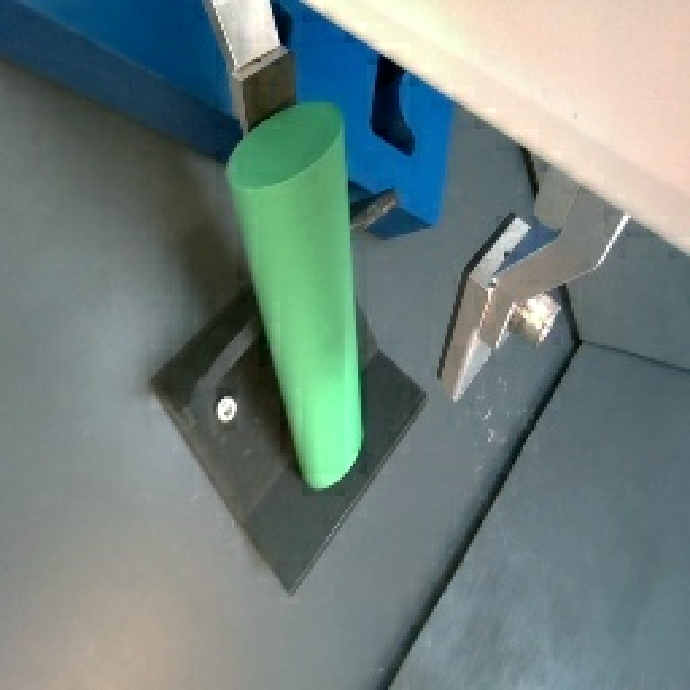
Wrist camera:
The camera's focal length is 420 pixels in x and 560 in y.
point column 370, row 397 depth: 0.265 meters
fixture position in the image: column 265, row 459
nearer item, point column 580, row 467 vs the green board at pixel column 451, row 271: not visible
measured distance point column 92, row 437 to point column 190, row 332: 0.059 meters
